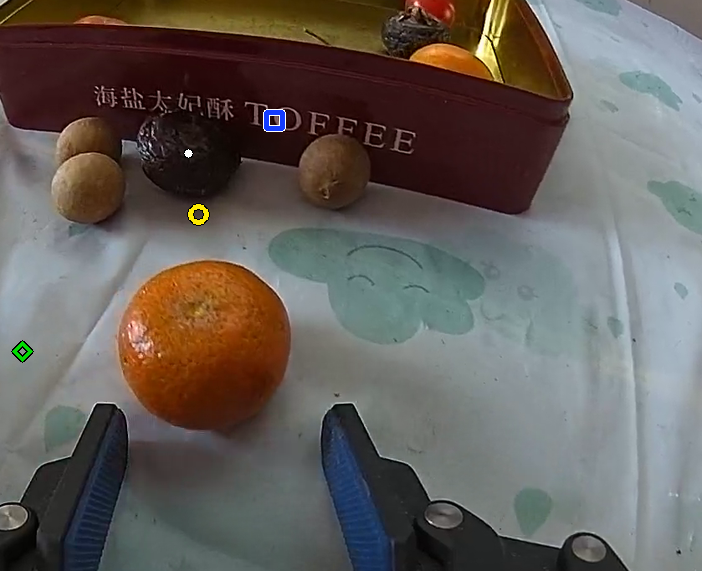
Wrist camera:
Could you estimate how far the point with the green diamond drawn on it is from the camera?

Approx. 12.4 centimetres

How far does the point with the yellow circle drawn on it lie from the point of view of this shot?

Approx. 16.7 centimetres

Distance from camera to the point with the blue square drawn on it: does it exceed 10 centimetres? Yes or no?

Yes

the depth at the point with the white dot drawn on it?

Approx. 15.7 centimetres

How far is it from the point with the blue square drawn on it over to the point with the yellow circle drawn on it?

Approx. 4.4 centimetres

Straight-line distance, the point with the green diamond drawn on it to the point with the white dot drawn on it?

Approx. 8.2 centimetres

